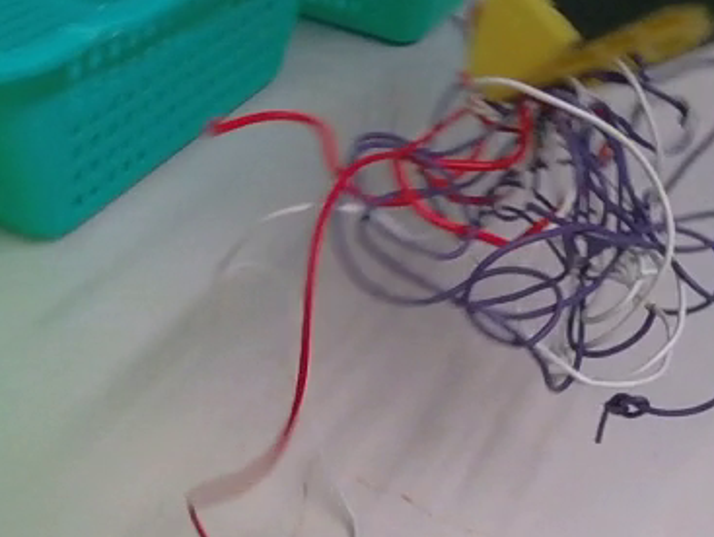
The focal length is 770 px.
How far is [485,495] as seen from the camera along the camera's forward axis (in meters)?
0.25

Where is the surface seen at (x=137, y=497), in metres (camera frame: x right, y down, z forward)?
(-0.073, 0.075, 0.246)

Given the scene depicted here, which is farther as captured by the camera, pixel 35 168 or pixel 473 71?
pixel 35 168

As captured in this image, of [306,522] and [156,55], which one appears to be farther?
[156,55]

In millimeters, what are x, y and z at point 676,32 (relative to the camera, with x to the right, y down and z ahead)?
(84, -62, 207)

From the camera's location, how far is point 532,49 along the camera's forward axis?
0.21 m

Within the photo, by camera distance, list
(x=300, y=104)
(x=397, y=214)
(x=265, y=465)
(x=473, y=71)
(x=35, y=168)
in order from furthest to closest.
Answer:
(x=300, y=104) → (x=397, y=214) → (x=35, y=168) → (x=265, y=465) → (x=473, y=71)

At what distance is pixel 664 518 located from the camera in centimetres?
25.1

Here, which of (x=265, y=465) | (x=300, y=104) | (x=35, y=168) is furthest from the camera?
(x=300, y=104)

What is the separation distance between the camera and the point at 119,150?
338mm

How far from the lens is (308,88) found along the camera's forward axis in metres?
0.45

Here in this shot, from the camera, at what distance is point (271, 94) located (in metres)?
0.44

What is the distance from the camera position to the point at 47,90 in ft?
0.89

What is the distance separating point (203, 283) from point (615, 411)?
0.17m

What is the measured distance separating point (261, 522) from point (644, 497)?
0.427 feet

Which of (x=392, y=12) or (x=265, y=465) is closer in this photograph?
(x=265, y=465)

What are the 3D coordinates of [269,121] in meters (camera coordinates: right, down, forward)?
(-0.048, -0.079, 0.422)

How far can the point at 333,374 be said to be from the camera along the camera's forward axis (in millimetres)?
291

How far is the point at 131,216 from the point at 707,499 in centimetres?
26.5

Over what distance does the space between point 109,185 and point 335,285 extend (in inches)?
4.43

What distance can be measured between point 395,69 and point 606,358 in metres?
0.24

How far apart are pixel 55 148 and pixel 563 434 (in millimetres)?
220

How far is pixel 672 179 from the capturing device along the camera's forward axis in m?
0.40
